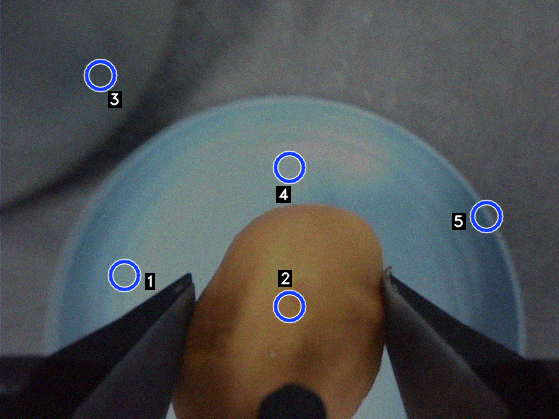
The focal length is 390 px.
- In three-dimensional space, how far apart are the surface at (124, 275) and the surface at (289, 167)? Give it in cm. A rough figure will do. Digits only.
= 10
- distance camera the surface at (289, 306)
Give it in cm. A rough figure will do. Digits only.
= 10
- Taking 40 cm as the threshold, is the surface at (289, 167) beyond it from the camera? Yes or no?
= no
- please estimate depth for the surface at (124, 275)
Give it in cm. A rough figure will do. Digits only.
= 19
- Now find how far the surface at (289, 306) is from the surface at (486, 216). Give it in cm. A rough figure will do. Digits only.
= 13
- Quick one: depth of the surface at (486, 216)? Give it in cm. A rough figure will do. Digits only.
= 18
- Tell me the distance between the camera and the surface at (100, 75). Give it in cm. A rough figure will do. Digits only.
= 21
